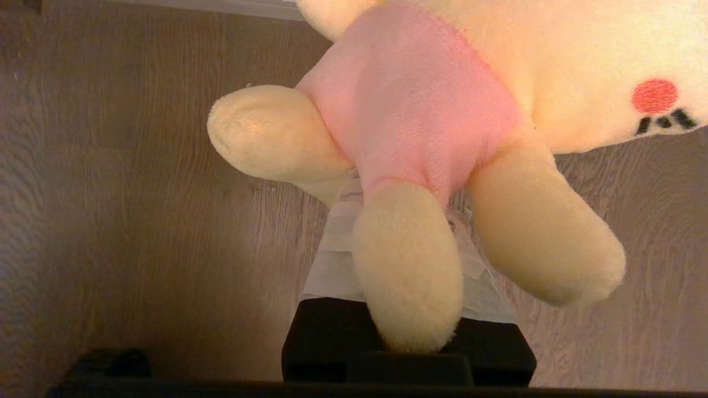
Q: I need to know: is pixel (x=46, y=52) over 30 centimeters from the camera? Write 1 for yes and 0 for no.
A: 1
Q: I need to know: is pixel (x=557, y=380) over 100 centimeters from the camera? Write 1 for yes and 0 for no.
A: 0
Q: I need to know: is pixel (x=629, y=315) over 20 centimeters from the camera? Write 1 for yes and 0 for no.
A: 1
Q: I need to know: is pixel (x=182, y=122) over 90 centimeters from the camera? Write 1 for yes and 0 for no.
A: 0
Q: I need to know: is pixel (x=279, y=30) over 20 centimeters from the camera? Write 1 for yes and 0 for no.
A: 1
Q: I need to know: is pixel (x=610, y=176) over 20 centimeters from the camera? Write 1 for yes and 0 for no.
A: 1
